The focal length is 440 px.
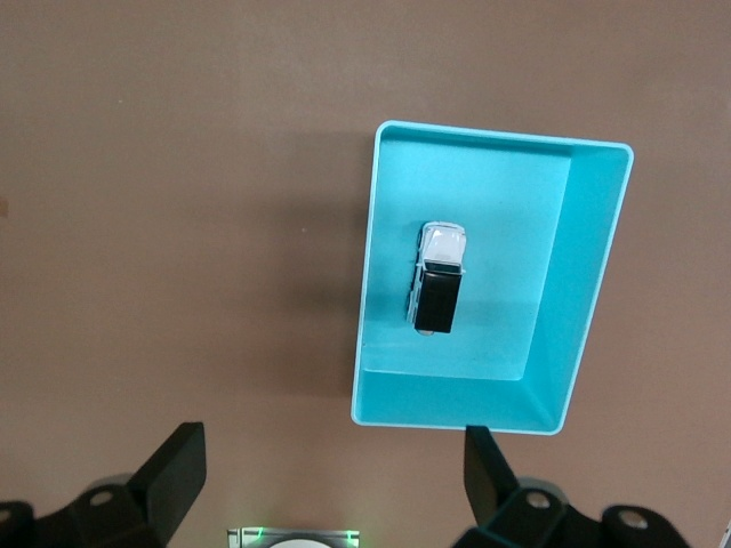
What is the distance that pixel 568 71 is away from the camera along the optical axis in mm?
474

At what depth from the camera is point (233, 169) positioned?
1.627 ft

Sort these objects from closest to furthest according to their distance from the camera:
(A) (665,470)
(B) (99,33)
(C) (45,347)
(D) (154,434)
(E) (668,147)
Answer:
(B) (99,33), (E) (668,147), (C) (45,347), (D) (154,434), (A) (665,470)

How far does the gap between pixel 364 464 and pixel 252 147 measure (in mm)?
450

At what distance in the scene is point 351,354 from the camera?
0.572 m

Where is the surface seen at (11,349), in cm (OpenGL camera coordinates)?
(-45.2, -9.4, -55.6)

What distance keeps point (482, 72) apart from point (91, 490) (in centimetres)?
49.2

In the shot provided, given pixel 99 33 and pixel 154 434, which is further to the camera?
pixel 154 434

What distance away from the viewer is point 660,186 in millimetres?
515

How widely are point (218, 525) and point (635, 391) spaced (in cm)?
63.1

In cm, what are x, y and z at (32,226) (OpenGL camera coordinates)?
(-39.0, 5.7, -50.8)

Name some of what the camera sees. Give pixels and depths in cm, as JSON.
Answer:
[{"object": "jeep toy", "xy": [441, 277], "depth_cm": 47.3}, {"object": "bin", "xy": [595, 275], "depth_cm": 44.5}]

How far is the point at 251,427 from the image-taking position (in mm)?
602

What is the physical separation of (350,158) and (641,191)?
0.344 meters

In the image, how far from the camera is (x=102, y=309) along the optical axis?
542mm

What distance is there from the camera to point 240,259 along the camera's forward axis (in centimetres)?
52.8

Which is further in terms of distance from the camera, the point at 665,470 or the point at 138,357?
the point at 665,470

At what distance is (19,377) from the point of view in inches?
22.37
